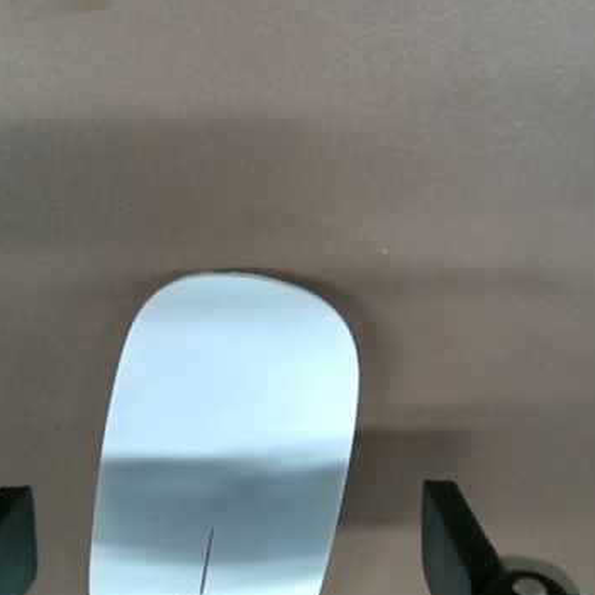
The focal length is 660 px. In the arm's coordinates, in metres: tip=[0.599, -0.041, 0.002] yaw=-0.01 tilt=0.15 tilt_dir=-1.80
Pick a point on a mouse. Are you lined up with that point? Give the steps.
Mouse: at (226, 444)
Going straight down, the gripper lands at: (231, 496)
Gap right in the image ≈ 0.000 m
Gap up in the image ≈ 0.017 m
Image right, in the arm's axes = (cos(yaw), sin(yaw)) = (cos(-0.01), sin(-0.01)) = (1.000, -0.010)
Image up, in the arm's axes = (-sin(yaw), cos(yaw)) = (0.010, 1.000)
Move = gap right · image right + gap up · image up = 0.000 · (1.000, -0.010) + 0.017 · (0.010, 1.000) = (0.000, 0.017) m
Target = tip + move = (0.599, -0.041) + (0.000, 0.017) = (0.599, -0.024) m
Length of the move = √(0.000² + 0.017²) = 0.017 m
Lined up (within 0.02 m)? 0.017 < 0.02, so yes
